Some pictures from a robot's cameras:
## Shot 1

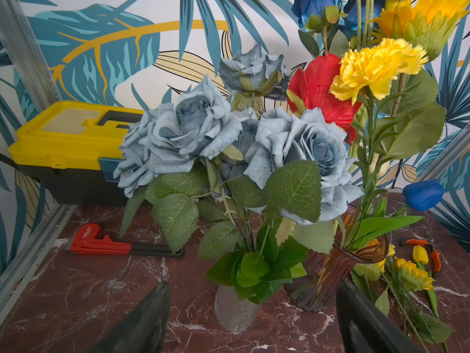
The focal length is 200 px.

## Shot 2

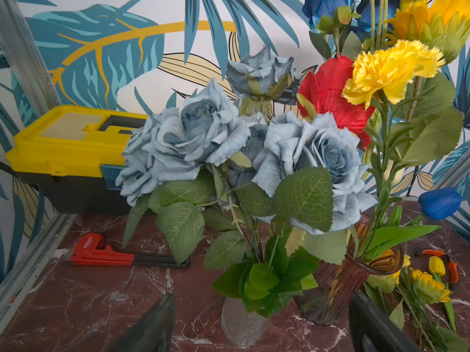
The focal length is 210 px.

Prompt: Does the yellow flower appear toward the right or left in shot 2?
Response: right

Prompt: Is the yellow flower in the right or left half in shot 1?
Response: right

